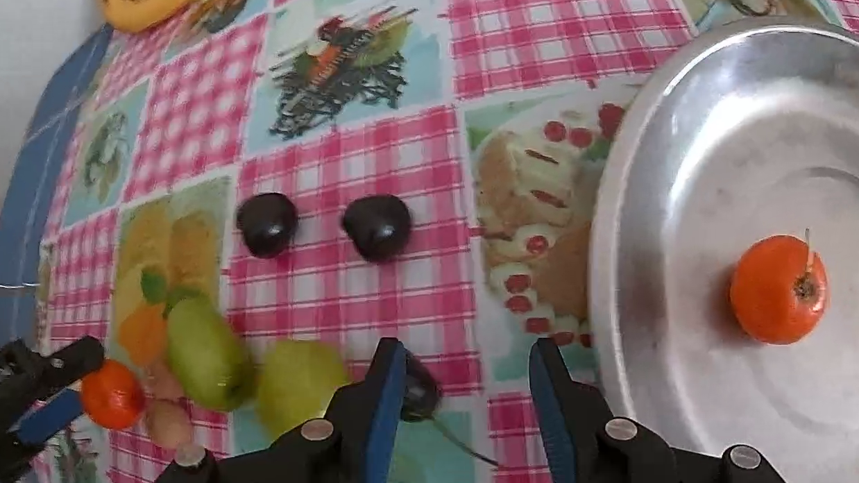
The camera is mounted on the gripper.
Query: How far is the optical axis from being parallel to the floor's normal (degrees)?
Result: 24°.
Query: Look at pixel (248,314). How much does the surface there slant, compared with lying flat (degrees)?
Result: 0°.
